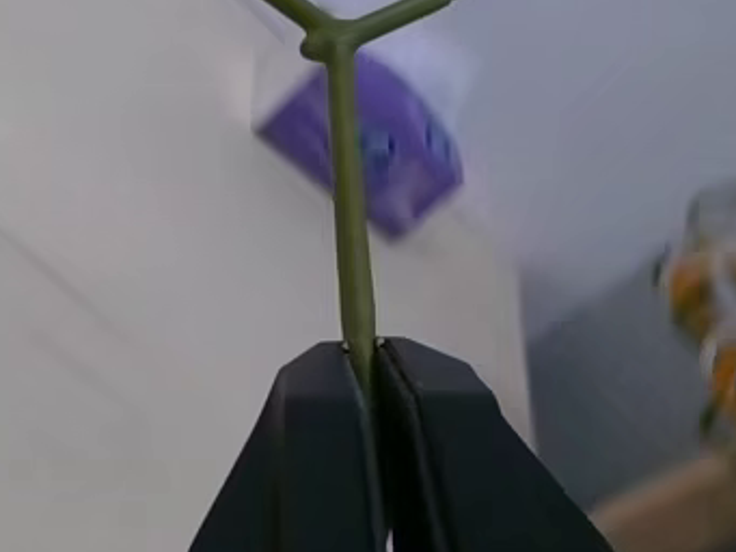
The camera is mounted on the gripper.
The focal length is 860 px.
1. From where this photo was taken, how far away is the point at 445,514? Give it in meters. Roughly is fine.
0.07
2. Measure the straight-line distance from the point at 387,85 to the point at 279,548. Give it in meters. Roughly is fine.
0.49
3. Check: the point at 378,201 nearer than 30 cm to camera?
no
